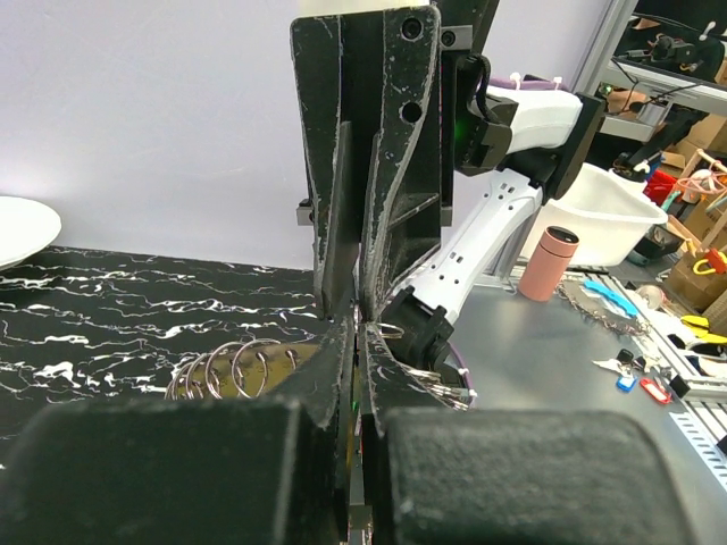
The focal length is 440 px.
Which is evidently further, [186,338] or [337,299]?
[186,338]

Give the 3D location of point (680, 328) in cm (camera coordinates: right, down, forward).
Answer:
(156.2, 25.8, 216.6)

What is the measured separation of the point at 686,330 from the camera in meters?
2.161

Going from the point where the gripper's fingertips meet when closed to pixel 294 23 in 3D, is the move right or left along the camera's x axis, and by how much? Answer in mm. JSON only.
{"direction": "left", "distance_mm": 27}

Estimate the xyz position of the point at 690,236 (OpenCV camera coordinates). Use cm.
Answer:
(234.9, -28.8, 316.5)

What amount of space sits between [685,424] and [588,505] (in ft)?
0.036

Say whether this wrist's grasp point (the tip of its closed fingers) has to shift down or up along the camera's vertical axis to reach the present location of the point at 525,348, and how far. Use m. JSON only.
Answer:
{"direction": "down", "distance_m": 0.099}

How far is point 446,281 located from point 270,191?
15.26 inches

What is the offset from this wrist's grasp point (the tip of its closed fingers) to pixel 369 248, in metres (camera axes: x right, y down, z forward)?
(0.004, -0.029, 0.007)

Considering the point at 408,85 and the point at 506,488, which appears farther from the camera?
the point at 408,85

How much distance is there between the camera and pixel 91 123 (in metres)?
0.678

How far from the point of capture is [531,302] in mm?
843

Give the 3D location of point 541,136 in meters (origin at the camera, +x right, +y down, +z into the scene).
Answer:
(0.176, -0.140, 0.441)

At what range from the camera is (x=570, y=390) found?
67.1 cm

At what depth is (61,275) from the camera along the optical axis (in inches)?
26.38

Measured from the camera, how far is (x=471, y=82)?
0.946ft

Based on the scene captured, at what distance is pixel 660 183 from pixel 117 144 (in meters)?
4.008

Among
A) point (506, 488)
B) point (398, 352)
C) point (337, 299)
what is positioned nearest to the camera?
point (506, 488)

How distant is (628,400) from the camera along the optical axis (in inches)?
26.61

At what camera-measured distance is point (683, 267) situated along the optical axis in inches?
103.73

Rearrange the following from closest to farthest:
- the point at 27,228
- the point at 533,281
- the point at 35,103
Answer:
the point at 35,103
the point at 27,228
the point at 533,281

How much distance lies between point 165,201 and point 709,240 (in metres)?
3.608

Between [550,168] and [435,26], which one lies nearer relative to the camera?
[435,26]

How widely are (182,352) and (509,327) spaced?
526 mm

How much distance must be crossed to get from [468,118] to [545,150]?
246mm

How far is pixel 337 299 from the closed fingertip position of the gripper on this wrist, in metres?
0.018

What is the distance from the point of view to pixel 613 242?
0.950 m
